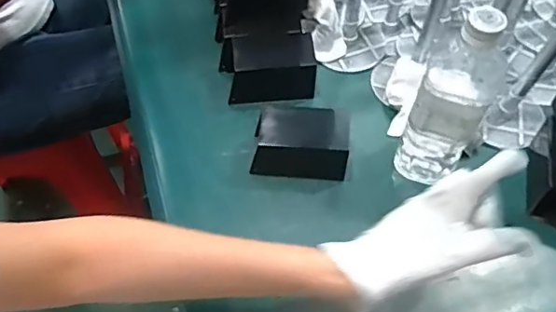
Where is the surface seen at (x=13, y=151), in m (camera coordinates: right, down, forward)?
(-0.456, -0.007, 0.868)

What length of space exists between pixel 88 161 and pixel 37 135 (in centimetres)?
19.8

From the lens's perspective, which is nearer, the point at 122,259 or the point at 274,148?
the point at 122,259

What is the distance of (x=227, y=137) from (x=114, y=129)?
0.779m

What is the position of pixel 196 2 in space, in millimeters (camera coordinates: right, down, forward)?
(-119, -219, 758)

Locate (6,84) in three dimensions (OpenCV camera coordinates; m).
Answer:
(-0.414, -0.108, 0.776)

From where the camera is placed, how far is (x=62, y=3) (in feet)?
2.984

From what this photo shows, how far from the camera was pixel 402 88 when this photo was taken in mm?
620

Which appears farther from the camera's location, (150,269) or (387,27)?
(387,27)

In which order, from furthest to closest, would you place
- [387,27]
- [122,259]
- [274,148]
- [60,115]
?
[60,115]
[387,27]
[274,148]
[122,259]

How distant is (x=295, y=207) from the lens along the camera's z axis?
1.829ft

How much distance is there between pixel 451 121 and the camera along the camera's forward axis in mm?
485

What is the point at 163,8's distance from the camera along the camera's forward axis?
2.534ft

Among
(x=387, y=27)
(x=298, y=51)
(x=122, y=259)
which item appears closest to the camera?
(x=122, y=259)

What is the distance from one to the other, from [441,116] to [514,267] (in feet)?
0.589

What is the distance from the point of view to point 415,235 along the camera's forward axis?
1.368 feet

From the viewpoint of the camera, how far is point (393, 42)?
2.278ft

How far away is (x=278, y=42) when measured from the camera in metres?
0.622

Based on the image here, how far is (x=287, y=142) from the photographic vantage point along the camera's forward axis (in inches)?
21.23

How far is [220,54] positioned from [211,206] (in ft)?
0.688

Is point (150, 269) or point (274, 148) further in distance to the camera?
point (274, 148)

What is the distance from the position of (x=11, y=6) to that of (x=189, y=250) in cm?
58.0

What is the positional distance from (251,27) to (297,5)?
59 mm
